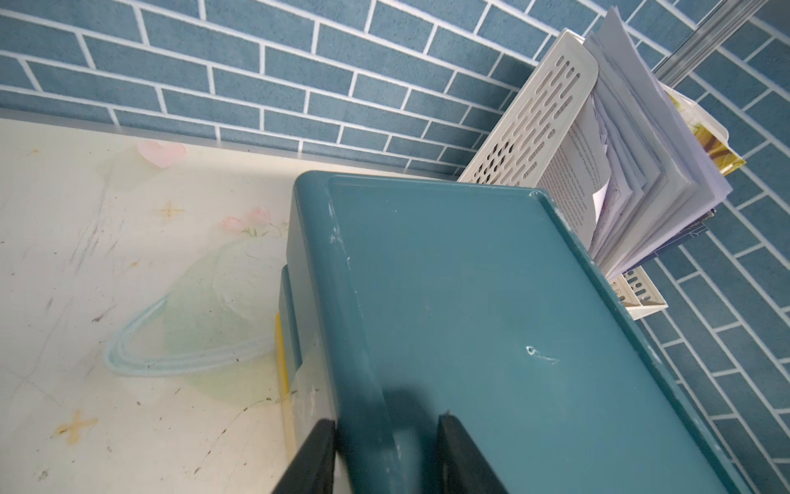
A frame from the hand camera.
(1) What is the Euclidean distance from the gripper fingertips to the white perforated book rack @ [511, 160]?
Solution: approx. 39.2 centimetres
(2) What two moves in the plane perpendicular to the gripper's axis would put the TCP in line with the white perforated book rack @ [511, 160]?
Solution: right by 17.7 centimetres, up by 3.1 centimetres
